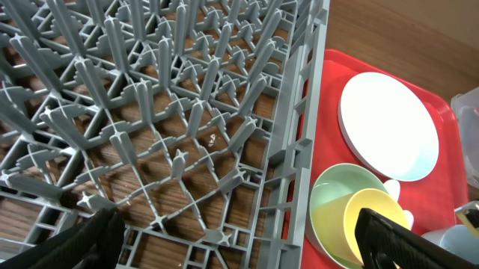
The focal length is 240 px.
Along the approach axis only, how far from the fingertips to the cup @ (334, 216)? -> Close to 10.8 centimeters.
How far should you strafe to line up with the red tray @ (432, 195)? -> Approximately 30.1 centimeters right.
Left of the end effector or right of it, where's the cup @ (334, 216)? -> Right, as far as I can tell.
How far to go forward till I'm level with the red tray @ (432, 195)? -> About 22.5 centimeters.
